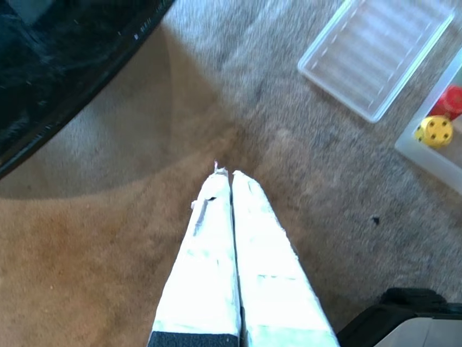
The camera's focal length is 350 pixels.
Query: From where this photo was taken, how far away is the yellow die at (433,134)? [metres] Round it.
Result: 0.61m
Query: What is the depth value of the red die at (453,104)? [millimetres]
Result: 617mm
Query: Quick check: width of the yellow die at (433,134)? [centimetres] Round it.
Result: 6cm
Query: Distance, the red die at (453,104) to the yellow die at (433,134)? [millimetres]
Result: 68mm
